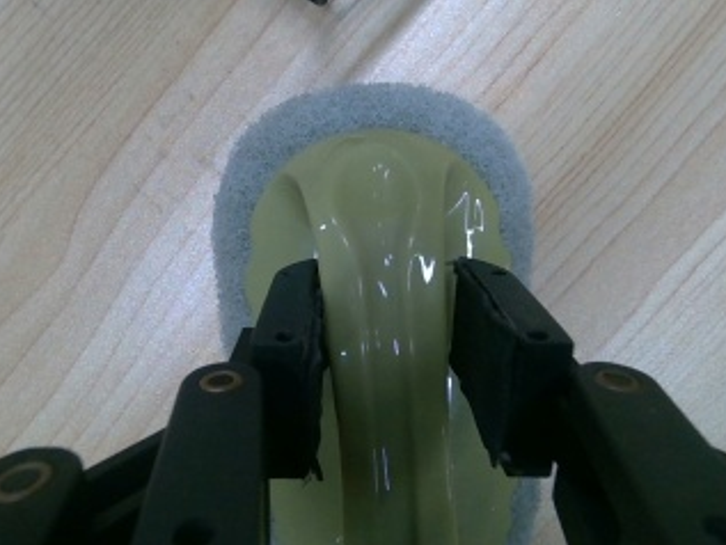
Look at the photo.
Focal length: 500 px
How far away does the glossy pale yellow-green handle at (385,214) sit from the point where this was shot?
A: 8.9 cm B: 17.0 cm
A
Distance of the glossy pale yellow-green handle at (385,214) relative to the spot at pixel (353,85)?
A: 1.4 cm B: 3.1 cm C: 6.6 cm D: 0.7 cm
C
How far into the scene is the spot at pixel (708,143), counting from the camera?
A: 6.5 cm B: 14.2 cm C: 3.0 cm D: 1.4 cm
B
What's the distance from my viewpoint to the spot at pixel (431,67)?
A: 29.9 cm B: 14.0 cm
B
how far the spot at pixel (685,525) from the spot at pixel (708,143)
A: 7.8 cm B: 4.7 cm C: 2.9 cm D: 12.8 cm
D
